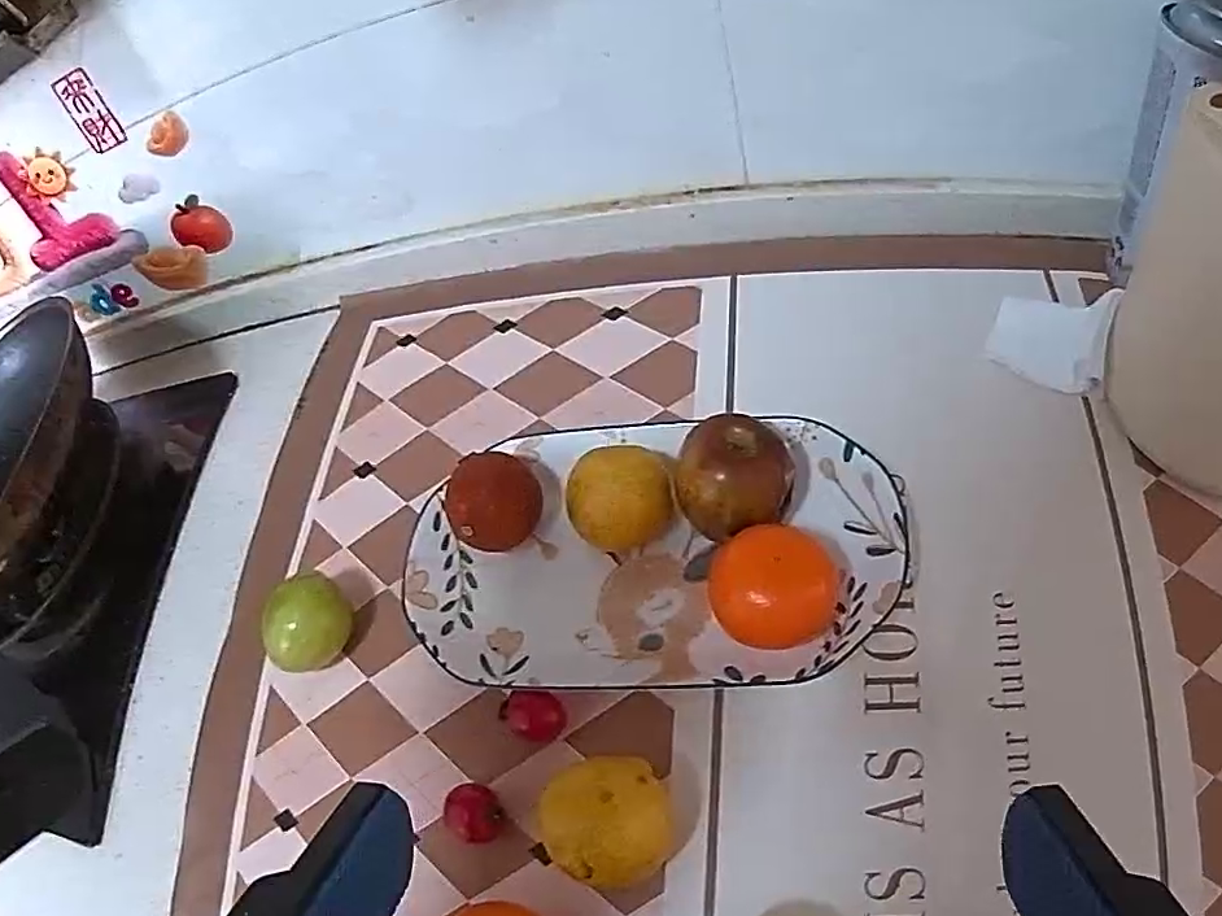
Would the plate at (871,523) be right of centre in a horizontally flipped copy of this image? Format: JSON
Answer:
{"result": "no"}
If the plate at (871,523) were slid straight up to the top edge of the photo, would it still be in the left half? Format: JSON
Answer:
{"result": "no"}
